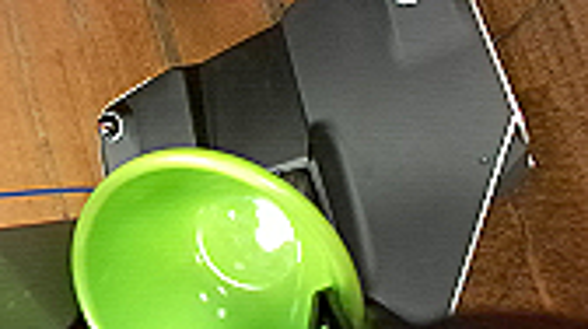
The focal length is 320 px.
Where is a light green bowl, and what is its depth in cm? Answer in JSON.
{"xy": [208, 250], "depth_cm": 15.7}
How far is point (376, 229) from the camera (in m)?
0.386
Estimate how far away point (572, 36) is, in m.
0.547
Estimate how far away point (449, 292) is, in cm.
35.3
